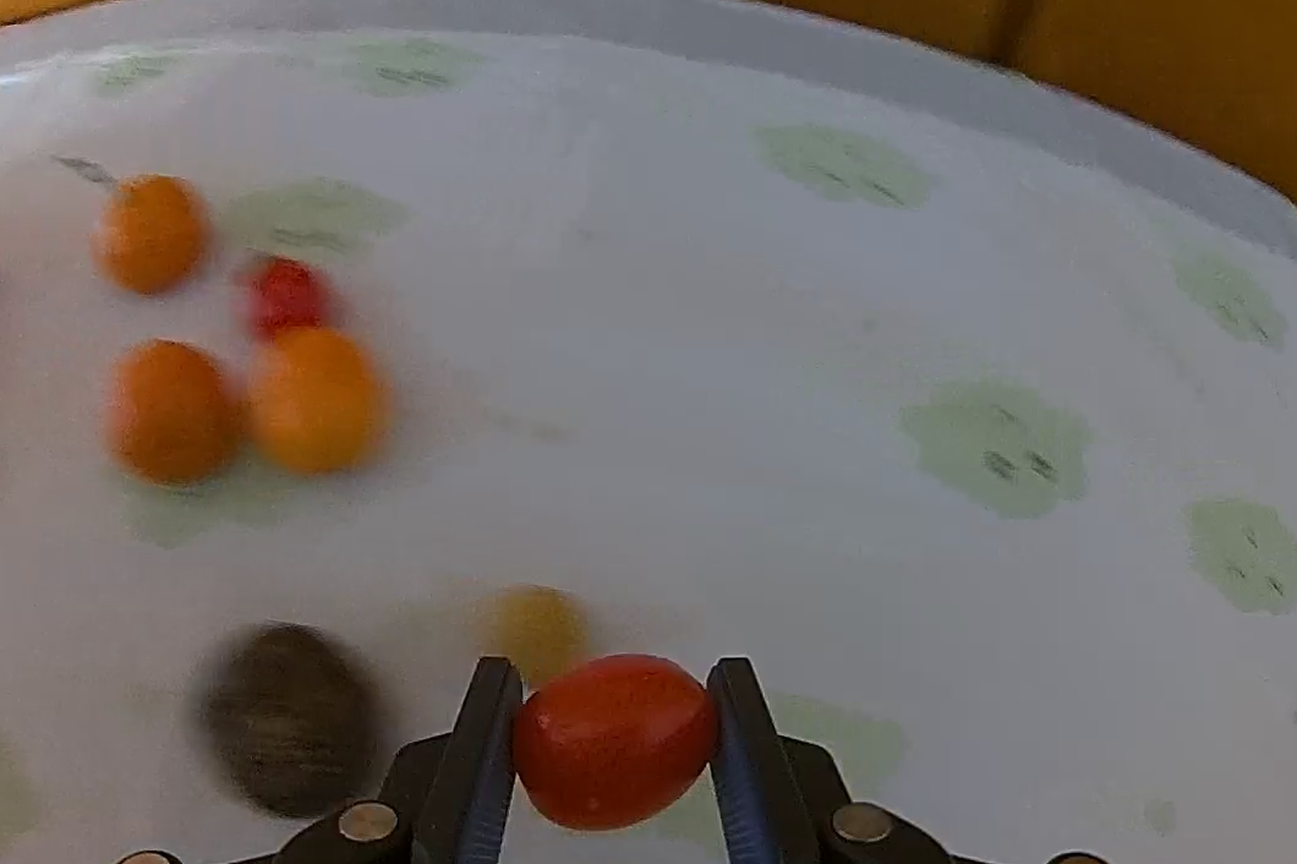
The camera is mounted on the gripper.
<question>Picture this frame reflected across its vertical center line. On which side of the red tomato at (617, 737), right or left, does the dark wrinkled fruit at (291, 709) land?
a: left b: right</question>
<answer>b</answer>
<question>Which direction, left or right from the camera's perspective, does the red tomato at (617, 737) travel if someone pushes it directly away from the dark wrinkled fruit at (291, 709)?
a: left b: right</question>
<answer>b</answer>
